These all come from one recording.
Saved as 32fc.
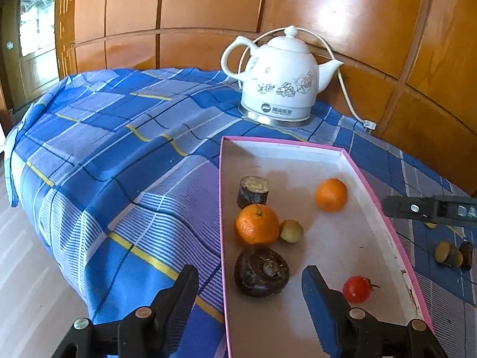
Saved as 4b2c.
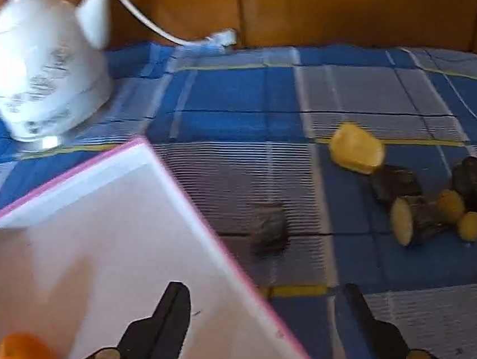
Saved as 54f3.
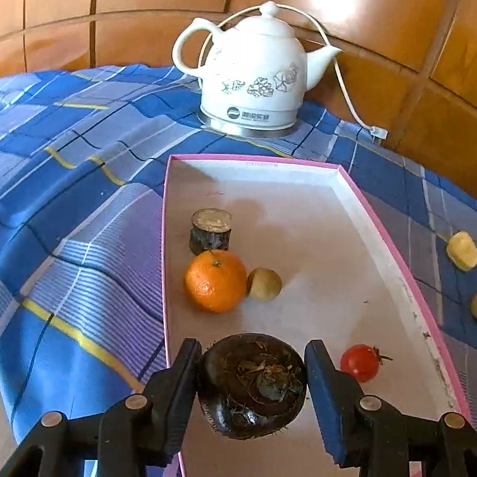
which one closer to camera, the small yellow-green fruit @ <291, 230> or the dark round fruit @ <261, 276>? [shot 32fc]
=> dark round fruit
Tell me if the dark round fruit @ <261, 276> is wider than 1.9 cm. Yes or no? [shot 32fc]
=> Yes.
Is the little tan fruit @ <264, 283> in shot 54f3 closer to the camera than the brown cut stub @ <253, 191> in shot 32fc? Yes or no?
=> Yes.
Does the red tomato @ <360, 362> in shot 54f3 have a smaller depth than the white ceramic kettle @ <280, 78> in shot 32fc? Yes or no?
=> Yes.
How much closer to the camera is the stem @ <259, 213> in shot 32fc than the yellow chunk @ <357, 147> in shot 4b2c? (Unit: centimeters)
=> 9.2
